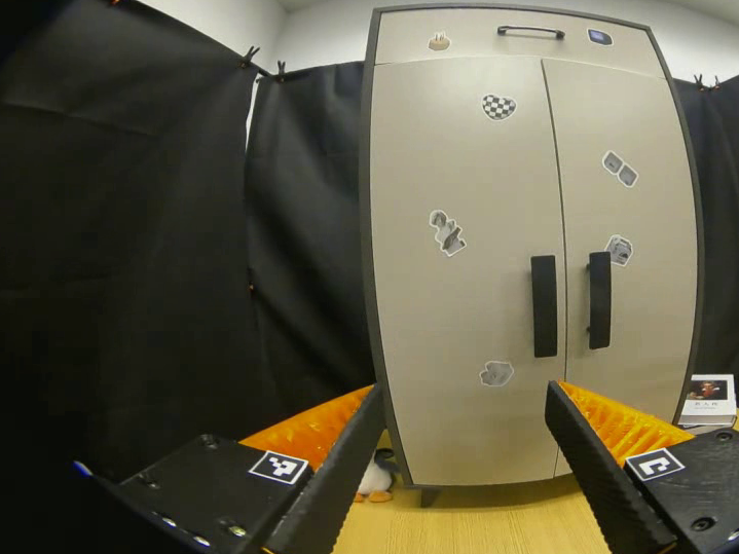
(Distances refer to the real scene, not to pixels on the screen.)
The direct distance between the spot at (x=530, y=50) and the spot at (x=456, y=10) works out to 16.0 cm.
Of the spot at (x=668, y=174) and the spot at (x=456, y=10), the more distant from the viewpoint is the spot at (x=456, y=10).
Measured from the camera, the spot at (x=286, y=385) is 108.9 cm away.
